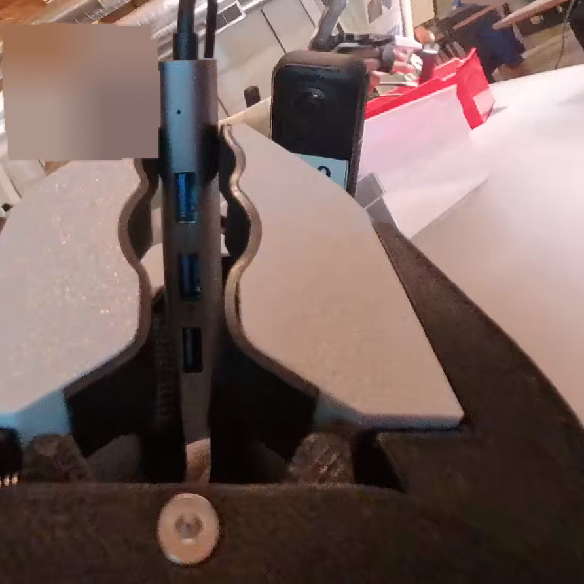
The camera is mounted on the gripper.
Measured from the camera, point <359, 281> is 8.8 cm away.
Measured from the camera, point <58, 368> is 6.8 cm away.
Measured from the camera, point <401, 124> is 51.1 cm away.
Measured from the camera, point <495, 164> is 62.4 cm away.
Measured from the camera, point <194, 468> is 14.8 cm away.
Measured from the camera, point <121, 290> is 7.9 cm away.
